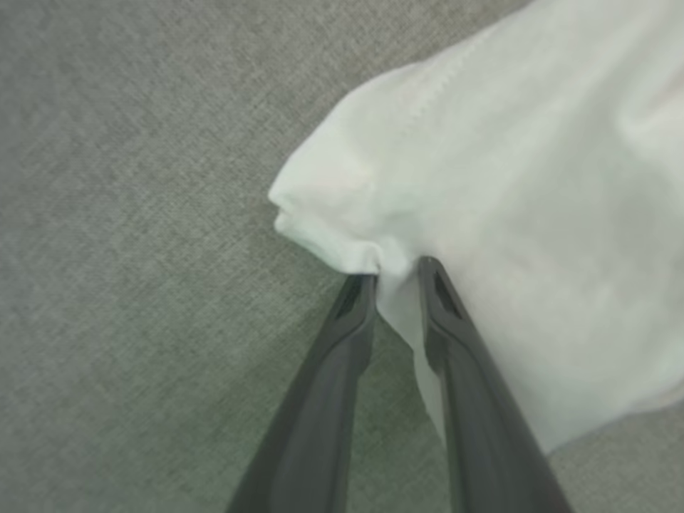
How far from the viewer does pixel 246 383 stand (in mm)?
100

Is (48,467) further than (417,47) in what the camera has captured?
Yes

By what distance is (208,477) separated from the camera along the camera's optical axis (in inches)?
4.16

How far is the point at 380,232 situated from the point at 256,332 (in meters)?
0.043

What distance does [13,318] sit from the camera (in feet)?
0.341

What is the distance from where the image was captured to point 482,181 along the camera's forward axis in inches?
3.66

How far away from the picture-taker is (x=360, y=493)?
103 mm

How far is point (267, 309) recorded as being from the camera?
3.78 inches

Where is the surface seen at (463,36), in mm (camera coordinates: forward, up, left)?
(82, 56, -30)

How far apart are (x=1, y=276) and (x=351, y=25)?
0.116m

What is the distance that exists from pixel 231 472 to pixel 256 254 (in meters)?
0.065

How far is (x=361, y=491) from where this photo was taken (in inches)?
4.05

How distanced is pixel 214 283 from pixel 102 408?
0.050 metres

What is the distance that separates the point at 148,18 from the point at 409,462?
139mm

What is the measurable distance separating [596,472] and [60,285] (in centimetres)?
16.6

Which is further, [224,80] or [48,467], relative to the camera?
[48,467]

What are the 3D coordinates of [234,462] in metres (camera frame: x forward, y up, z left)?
(0.104, -0.059, 0.031)

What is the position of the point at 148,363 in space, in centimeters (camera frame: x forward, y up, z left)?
(10.2, -2.9, 5.3)

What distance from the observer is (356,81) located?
0.282ft

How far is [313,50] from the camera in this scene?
0.086m
